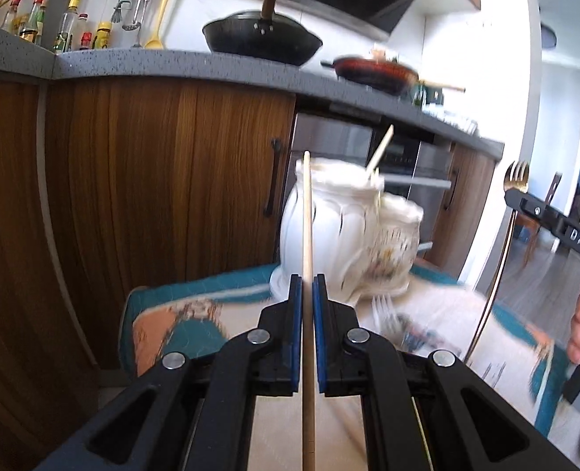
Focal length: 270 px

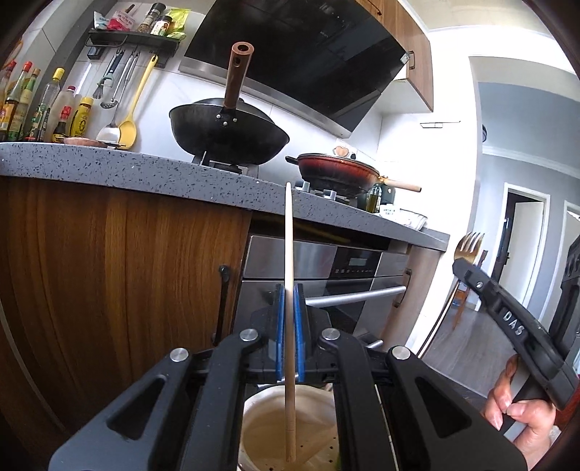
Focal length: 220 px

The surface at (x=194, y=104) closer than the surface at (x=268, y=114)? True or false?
True

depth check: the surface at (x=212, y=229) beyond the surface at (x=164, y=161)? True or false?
True

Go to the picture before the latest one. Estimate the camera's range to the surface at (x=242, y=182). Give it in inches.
19.7

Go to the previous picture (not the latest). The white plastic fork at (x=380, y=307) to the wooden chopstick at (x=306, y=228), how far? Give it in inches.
7.8

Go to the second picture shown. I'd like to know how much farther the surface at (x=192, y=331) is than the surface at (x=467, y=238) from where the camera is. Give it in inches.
6.0

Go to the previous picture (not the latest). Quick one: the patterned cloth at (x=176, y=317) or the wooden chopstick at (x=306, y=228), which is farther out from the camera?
patterned cloth

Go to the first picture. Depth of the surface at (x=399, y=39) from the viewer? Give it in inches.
43.0

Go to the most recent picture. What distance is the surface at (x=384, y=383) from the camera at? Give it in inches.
2.4

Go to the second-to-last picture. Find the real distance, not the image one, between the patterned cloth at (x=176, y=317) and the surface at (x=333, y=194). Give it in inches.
7.4

